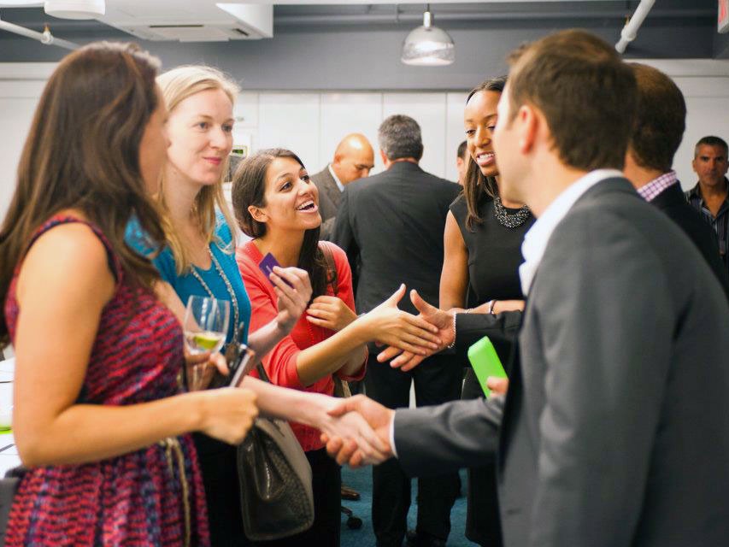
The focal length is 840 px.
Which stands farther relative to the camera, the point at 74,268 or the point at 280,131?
the point at 280,131

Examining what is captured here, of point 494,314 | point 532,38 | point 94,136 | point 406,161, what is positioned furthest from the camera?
point 532,38

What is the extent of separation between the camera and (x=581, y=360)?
42.9 inches

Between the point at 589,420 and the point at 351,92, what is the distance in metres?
5.95

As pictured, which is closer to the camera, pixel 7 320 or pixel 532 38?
pixel 7 320

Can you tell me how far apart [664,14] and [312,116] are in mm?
2778

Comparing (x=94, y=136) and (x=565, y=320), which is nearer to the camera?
(x=565, y=320)

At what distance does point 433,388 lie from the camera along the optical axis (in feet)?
13.0

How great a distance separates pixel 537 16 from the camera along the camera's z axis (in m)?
6.40

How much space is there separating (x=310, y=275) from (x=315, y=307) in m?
0.21

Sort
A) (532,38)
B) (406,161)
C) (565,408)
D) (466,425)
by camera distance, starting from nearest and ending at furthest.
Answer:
(565,408) → (466,425) → (406,161) → (532,38)

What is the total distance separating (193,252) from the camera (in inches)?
73.3

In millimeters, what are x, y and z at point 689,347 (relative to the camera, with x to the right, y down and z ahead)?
(434, 99, 1132)

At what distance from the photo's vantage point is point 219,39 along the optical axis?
6.35 meters

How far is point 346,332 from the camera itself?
2.29 meters

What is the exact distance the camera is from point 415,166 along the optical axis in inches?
173

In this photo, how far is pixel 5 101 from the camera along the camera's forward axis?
7238mm

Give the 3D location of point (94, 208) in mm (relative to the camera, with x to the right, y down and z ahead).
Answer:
(-420, -100, 1306)

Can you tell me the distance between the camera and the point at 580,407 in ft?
3.55

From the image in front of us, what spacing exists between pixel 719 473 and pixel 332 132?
5895 millimetres

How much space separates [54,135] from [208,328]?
0.40 metres

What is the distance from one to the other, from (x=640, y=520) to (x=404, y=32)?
591 centimetres

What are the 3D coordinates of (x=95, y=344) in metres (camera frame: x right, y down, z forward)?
(-0.41, 0.11, 1.29)
